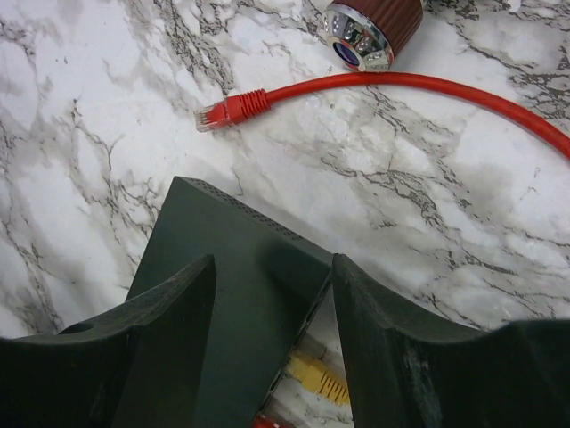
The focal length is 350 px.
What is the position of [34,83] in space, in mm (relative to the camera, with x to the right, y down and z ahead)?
(-200, -105, 273)

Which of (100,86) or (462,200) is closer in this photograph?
(462,200)

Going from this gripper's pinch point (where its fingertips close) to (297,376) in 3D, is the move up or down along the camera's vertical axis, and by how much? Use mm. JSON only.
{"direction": "down", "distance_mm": 60}

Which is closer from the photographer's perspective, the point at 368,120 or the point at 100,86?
the point at 368,120

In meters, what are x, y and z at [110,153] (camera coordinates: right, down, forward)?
(-0.124, -0.043, 0.243)

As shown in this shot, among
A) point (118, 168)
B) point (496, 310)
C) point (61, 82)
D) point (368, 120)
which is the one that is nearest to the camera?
point (496, 310)

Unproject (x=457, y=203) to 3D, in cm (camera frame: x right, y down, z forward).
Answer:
(7.9, -0.6, 16.1)

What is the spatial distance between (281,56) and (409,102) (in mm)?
75

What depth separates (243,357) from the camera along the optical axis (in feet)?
0.575

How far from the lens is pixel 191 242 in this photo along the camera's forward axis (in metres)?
0.187

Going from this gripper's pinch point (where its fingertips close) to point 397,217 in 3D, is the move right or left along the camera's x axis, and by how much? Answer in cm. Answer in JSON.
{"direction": "right", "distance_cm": 6.0}

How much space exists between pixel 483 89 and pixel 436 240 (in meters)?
0.071

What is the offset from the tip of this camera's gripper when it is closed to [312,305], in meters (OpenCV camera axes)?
(0.018, 0.022, 0.013)

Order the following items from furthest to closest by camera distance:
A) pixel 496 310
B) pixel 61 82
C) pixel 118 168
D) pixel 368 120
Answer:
pixel 61 82 → pixel 118 168 → pixel 368 120 → pixel 496 310

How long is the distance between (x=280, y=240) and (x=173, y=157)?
0.331 feet

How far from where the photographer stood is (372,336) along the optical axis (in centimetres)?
7.9

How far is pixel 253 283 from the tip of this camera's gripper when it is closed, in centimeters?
3.0

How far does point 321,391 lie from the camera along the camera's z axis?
16.9 cm

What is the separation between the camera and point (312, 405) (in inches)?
7.44

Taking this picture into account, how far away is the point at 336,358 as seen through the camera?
18.4 cm

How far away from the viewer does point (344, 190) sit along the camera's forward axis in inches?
7.13

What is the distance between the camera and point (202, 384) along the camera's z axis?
0.185m

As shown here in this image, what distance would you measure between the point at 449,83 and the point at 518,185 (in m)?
0.055

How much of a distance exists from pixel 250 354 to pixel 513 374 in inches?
6.06

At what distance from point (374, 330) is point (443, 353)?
1.32 inches

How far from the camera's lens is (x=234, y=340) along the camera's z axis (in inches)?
6.97
